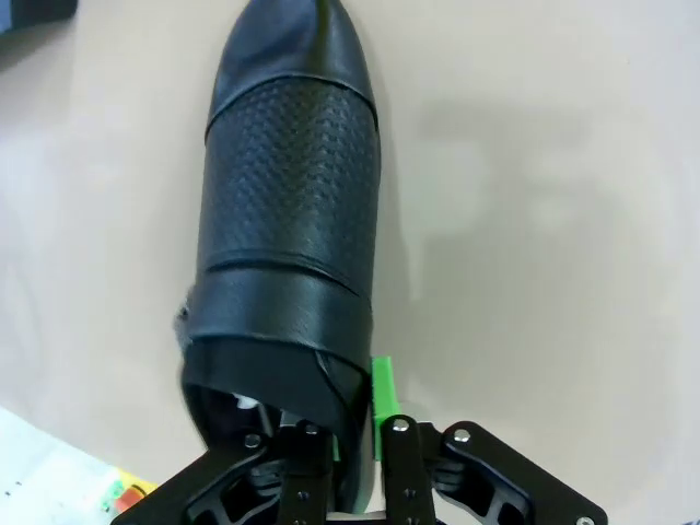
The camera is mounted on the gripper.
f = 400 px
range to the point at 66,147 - 22 centimetres.
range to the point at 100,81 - 21 centimetres.
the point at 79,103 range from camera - 21 centimetres.
